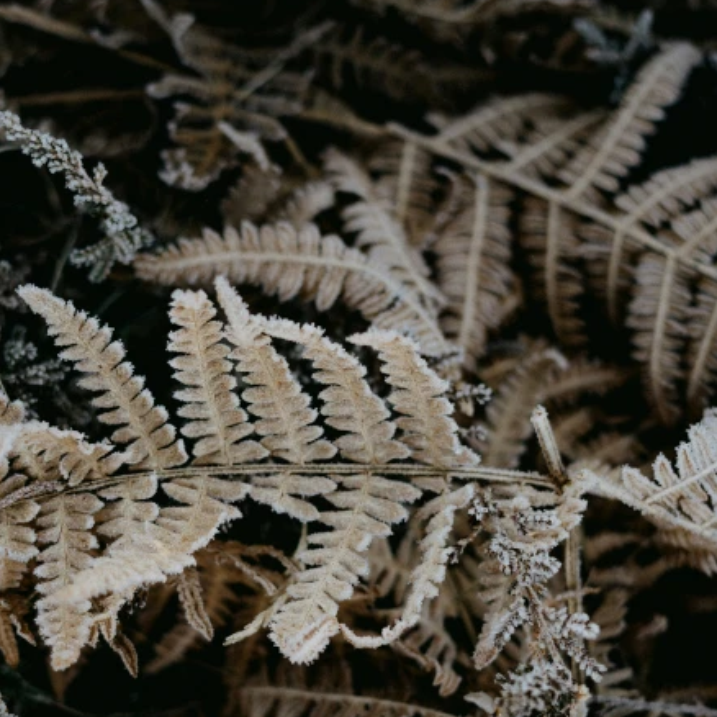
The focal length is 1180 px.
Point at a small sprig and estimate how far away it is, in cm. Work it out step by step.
Location: (85, 197)
Opposite edges: (10, 112), (131, 261)
Apparent size = √((131 - 10)² + (261 - 112)²) = 192 px
Physical size ≈ 4.4 cm
Depth = focal length × physical size / apparent size = 1180 × 4.4 / 192 = 27.0 cm
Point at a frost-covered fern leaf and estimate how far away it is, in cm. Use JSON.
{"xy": [84, 493], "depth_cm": 25.3}
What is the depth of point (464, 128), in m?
0.340
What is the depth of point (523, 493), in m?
0.259
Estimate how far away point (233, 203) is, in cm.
32.1
